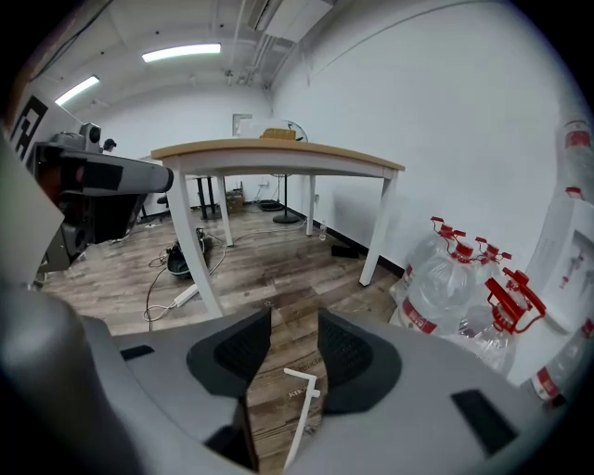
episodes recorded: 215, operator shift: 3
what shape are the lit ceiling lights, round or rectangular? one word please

rectangular

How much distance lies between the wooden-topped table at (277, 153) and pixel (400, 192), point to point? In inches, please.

35.5

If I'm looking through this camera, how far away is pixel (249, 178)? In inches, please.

123.5

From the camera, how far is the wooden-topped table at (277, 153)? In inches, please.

14.8

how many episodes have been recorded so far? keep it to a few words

215 episodes

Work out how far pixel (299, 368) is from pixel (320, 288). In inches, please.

19.3

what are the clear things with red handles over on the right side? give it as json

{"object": "large plastic water bottles"}

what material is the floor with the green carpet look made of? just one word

wood-look

